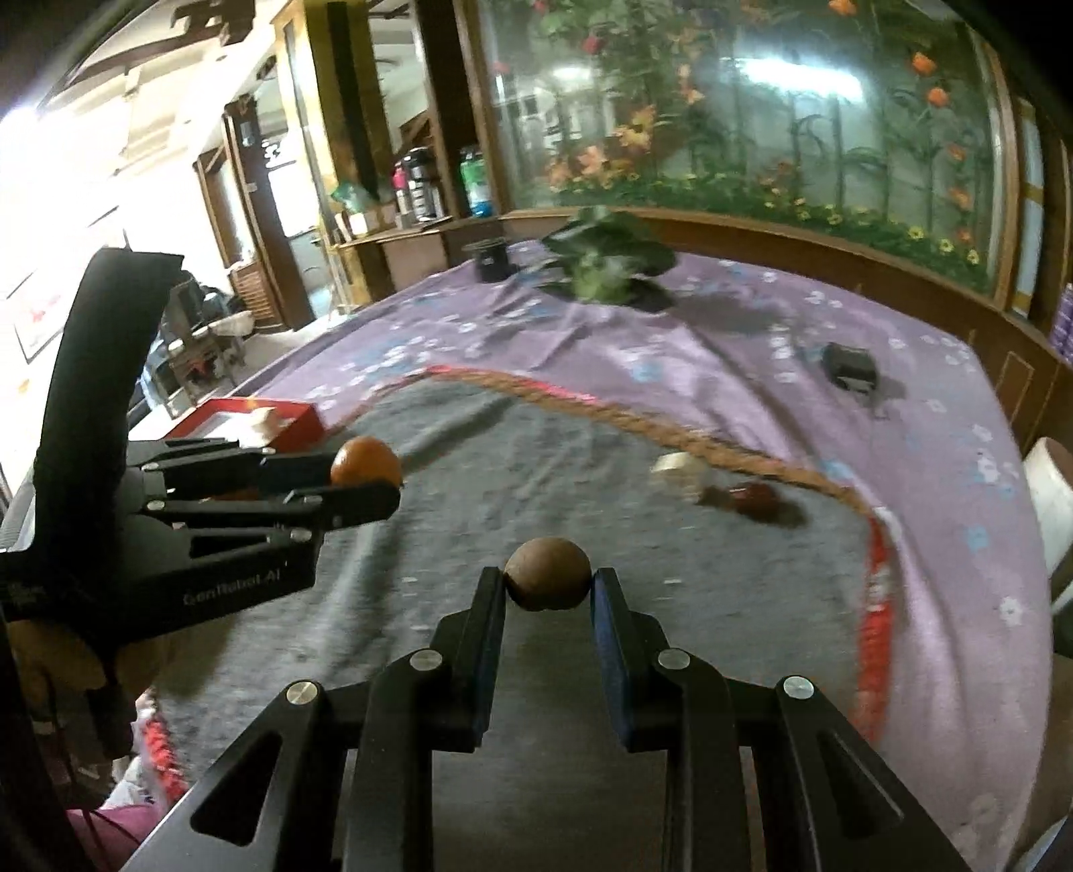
Input: To carry something from the brown round fruit at (549, 573) over to the orange at (363, 458), which direction in the camera image does the arm travel, right or left?
Output: Left.
Input: To hold on to the orange at (363, 458) with a single half-width crop, which side should I cut away, left or right?
Output: Right.
Input: Suppose the brown round fruit at (549, 573) and the orange at (363, 458) were shifted, keeping their distances from the camera, so it looked straight through both. Which would be at the back, the brown round fruit at (549, 573) or the orange at (363, 458)?
Output: The orange.
